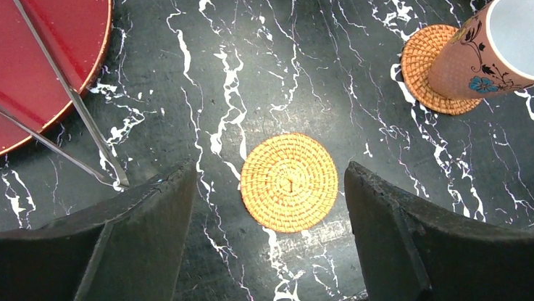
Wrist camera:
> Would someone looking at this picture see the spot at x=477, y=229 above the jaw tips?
no
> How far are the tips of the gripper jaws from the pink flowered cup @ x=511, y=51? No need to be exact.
around 27 centimeters
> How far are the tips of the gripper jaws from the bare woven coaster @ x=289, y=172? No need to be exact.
around 17 centimeters
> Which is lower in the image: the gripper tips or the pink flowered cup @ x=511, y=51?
the gripper tips
